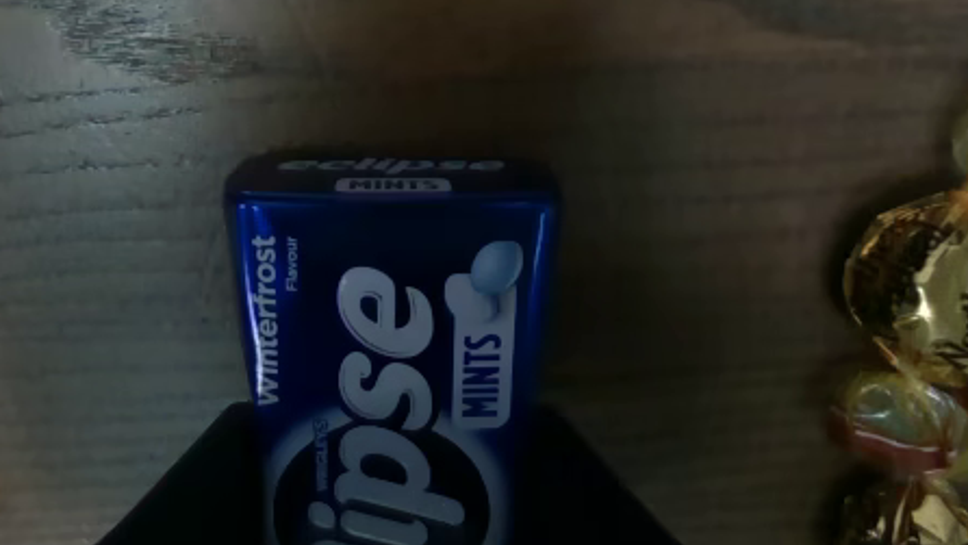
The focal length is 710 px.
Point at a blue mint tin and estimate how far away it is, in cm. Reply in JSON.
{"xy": [391, 333], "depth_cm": 7.9}
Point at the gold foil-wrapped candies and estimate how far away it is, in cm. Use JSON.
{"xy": [943, 302], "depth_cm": 9.2}
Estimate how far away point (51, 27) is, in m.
0.10
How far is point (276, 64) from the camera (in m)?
0.10
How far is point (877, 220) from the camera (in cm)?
10.1
